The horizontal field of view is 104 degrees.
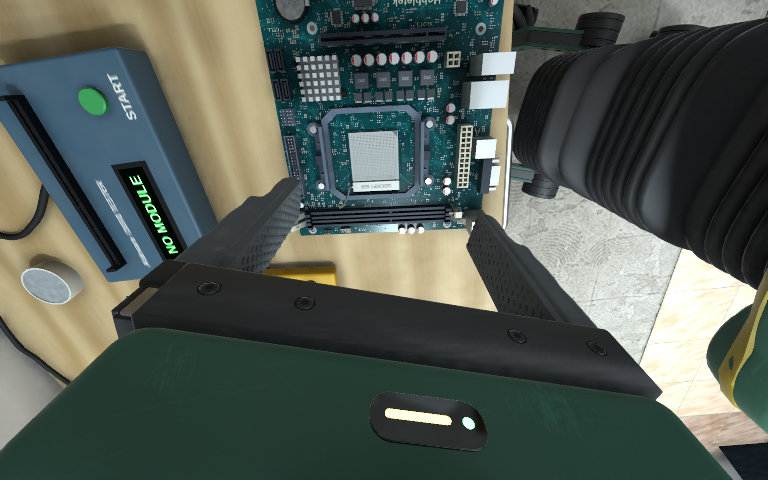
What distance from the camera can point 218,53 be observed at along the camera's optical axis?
233 mm

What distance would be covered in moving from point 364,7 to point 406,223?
175 millimetres

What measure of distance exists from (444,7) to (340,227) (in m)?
0.195

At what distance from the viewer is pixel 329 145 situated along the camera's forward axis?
25.9 cm

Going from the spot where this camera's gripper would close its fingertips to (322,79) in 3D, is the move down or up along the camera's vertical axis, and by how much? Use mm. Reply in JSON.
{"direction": "up", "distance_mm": 110}

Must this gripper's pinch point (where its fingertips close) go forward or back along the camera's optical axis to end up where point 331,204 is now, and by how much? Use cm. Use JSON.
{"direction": "forward", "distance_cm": 10.3}

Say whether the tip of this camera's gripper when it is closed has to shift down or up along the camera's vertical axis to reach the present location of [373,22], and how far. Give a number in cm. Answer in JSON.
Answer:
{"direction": "up", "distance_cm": 14.4}

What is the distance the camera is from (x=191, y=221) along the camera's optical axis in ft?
0.855

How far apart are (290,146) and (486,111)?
0.168 m

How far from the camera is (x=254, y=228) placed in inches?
4.54

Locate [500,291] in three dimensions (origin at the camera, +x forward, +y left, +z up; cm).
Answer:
(13.9, -5.3, -2.4)

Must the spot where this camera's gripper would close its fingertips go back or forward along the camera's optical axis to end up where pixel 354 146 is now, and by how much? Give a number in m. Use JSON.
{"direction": "forward", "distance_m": 0.075}

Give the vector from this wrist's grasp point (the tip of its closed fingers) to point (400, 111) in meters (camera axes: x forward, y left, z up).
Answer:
(0.066, -0.011, 0.091)

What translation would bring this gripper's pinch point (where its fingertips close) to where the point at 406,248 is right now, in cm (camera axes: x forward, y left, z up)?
(12.8, -2.1, -2.4)

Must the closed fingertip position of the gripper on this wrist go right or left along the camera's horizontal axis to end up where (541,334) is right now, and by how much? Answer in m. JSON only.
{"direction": "right", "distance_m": 0.036}

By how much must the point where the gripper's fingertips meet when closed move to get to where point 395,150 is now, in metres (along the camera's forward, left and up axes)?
(0.077, -0.007, 0.062)

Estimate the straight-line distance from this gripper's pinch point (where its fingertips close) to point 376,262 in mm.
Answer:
141

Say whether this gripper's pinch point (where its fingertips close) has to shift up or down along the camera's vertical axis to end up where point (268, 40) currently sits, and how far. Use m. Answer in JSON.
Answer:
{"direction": "up", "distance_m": 0.135}

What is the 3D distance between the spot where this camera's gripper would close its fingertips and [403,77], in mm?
121

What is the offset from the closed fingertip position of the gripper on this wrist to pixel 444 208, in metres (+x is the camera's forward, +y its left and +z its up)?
(0.098, -0.054, 0.014)
